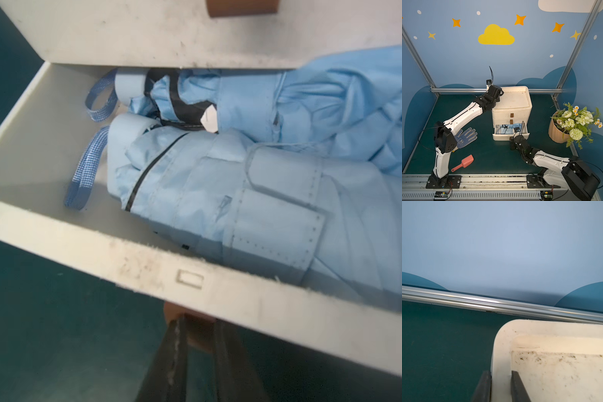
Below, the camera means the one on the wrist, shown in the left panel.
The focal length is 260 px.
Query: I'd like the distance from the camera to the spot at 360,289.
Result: approximately 0.087 m
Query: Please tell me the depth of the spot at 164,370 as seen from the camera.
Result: approximately 0.070 m
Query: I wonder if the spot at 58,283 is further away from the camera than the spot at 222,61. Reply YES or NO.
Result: YES
